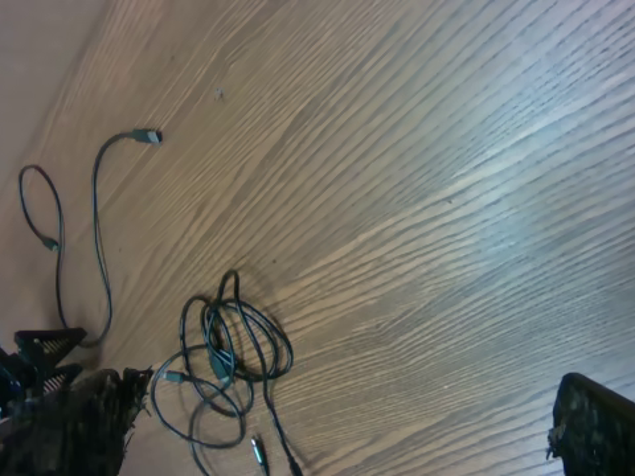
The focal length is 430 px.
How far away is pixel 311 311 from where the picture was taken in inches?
15.89

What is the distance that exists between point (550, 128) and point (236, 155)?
27.8cm

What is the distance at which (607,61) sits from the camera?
0.243 m

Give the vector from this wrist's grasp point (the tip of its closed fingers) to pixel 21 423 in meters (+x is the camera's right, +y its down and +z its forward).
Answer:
(-0.052, -0.006, -0.026)

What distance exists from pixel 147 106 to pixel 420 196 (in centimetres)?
33.0

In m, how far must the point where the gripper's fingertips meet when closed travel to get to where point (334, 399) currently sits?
0.335

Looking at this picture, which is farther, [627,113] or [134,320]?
[134,320]

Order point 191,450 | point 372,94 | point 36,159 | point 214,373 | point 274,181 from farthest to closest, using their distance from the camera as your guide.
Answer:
point 36,159 → point 191,450 → point 214,373 → point 274,181 → point 372,94

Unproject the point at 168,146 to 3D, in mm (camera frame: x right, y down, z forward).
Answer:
(-160, -100, 477)

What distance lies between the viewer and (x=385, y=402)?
37.5cm

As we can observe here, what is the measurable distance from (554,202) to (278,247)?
9.52 inches

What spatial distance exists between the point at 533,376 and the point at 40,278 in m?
0.715

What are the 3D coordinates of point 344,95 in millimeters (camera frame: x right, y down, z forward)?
(23, -115, 346)

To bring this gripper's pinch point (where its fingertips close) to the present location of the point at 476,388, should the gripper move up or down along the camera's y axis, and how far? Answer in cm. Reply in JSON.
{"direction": "down", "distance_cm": 8.2}

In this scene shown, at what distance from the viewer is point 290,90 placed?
0.375 m

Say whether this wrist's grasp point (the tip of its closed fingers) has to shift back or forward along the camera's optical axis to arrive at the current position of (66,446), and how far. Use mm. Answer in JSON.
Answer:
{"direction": "back", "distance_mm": 18}

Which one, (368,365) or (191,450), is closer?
(368,365)

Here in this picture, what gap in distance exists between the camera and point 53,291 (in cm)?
68.5

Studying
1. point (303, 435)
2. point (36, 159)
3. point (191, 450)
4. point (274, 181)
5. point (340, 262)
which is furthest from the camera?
point (36, 159)

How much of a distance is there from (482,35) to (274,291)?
283 mm

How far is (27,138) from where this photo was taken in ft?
2.101

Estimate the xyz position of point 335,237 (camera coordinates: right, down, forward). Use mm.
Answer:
(16, -1, 375)

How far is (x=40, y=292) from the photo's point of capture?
0.711 metres

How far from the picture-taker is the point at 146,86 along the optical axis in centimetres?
48.1

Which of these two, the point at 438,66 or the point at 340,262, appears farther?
the point at 340,262

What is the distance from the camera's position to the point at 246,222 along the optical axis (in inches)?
16.96

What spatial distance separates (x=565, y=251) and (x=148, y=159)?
1.420ft
